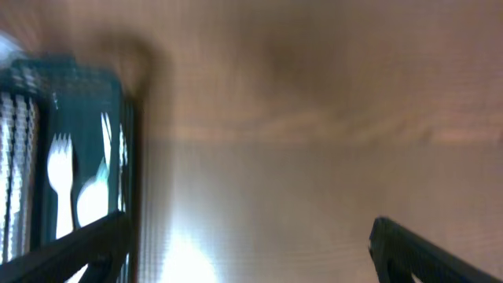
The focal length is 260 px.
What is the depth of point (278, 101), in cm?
32.3
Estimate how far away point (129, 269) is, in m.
0.295
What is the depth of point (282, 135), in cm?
32.1
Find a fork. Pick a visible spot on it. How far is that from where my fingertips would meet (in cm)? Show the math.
Where the fingertips would meet: at (248, 234), depth: about 9.5 cm
Fork: at (60, 173), depth: about 29.1 cm
Forward = object depth - fingertip depth = 29.1 - 9.5 = 19.6 cm
Right of the fingertips: about -21.7 cm
Down from the fingertips: about 0.3 cm
Distance = sqrt(forward^2 + right^2 + down^2) = sqrt(19.6^2 + (-21.7)^2 + 0.3^2) = 29.2 cm
